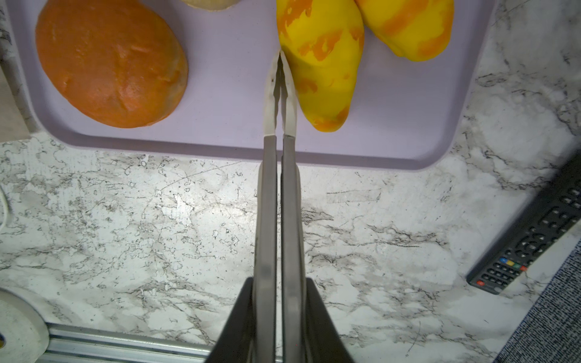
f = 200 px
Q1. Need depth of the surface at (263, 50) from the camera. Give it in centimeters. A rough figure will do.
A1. About 18cm

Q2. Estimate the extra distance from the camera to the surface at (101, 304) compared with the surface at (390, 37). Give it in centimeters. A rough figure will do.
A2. About 12cm

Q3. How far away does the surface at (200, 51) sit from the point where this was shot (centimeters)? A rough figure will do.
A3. About 17cm

